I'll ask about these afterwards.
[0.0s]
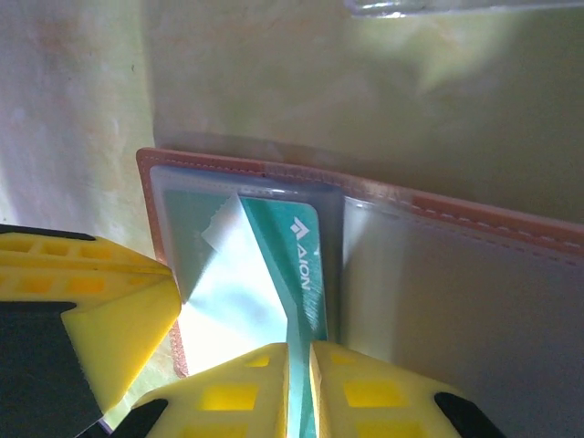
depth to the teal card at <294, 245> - 3.6 in.
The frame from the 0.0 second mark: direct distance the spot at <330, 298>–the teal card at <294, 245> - 0.7 in.
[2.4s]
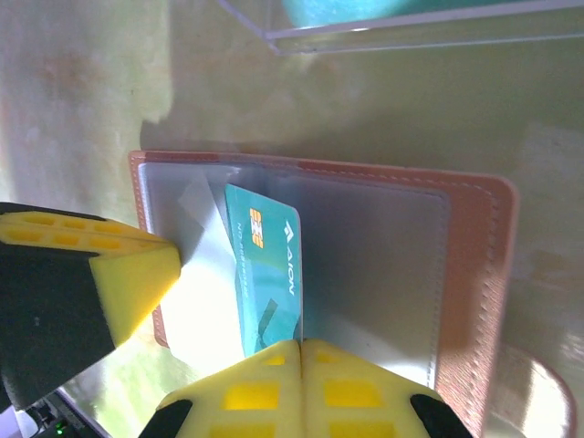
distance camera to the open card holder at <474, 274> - 3.6 in.
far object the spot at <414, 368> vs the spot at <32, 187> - The spot at <32, 187>.
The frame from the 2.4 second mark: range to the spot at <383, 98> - 3.7 in.
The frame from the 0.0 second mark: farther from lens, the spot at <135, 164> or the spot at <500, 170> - The spot at <135, 164>.
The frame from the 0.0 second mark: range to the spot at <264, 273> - 4.1 in.
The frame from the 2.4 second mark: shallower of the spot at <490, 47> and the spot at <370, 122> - The spot at <490, 47>.
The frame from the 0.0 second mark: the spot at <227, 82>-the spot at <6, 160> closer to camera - The spot at <227, 82>.
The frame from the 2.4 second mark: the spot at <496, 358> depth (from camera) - 3.7 in.
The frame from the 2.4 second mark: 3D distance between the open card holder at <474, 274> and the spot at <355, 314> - 1.5 in.
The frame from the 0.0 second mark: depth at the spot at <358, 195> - 3.2 in.
